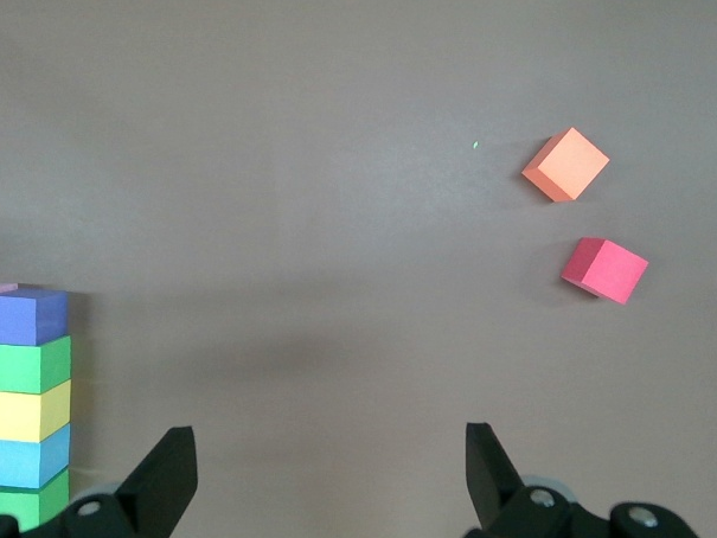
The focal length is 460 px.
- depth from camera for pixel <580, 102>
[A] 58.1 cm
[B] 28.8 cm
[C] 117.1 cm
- A
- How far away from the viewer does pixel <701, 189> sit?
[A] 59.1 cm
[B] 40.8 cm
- A
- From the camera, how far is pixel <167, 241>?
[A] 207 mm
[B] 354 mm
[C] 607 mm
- C
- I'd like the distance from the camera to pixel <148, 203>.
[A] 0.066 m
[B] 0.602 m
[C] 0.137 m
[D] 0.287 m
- B
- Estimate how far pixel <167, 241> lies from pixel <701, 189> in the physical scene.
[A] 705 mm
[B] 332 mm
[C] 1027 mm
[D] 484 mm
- A
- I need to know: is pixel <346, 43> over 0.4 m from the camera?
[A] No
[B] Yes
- B
